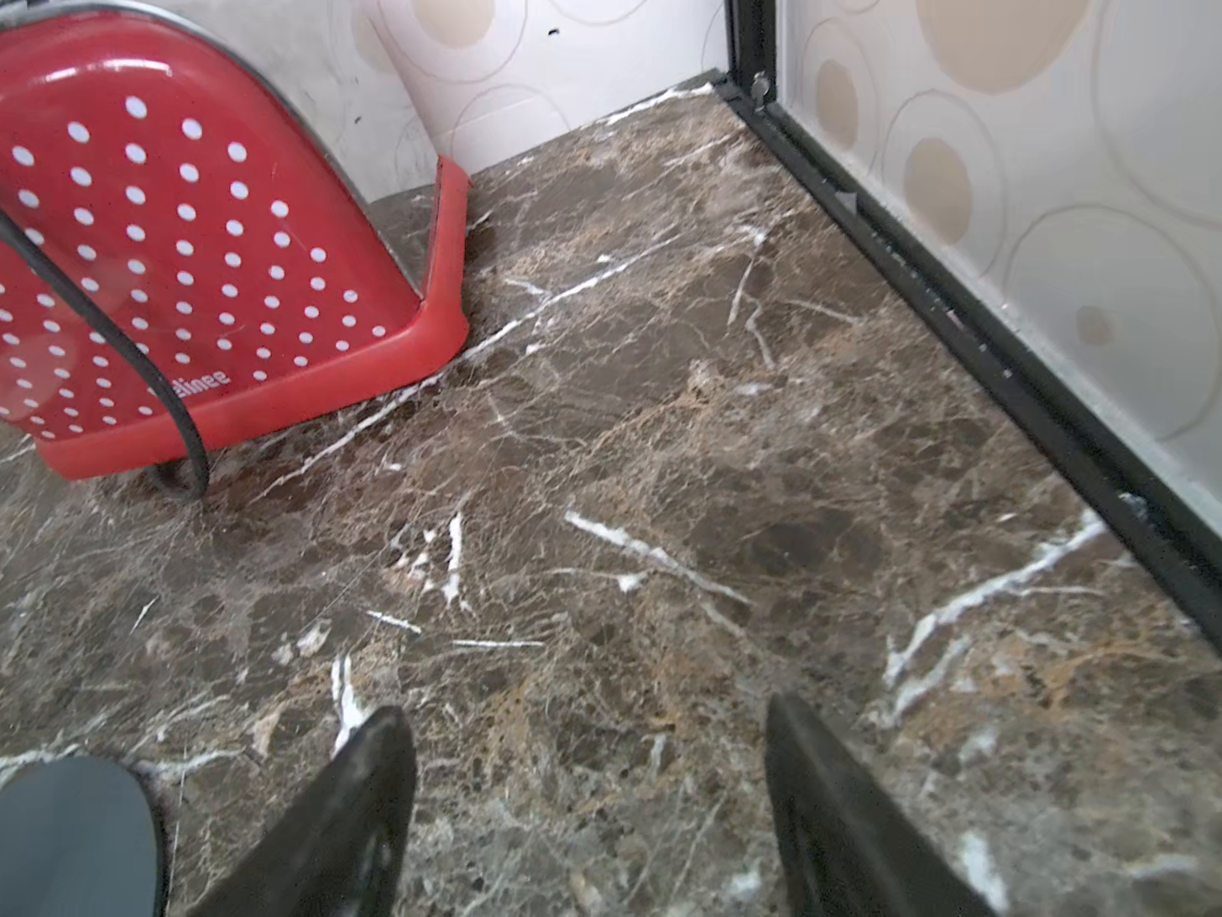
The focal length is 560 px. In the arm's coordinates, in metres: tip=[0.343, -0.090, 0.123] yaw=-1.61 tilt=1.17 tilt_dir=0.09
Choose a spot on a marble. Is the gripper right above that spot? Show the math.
Marble: at (705, 495)
Spot straight below the gripper: (686, 812)
Offset right in the image ≈ 0.018 m
Offset up in the image ≈ 0.103 m
Image right, in the arm's axes = (cos(yaw), sin(yaw)) = (cos(-1.61), sin(-1.61)) = (-0.039, -0.999)
Image up, in the arm's axes = (-sin(yaw), cos(yaw)) = (0.999, -0.039)
Move = offset right × image right + offset up × image up = 0.018 × (-0.039, -0.999) + 0.103 × (0.999, -0.039) = (0.102, -0.022) m
Goal = tip + move = (0.343, -0.090) + (0.102, -0.022) = (0.445, -0.112) m
Distance to move = √(0.102² + (-0.022)²) = 0.104 m
Lined up (within 0.02 m)? 0.104 ≥ 0.02, so no
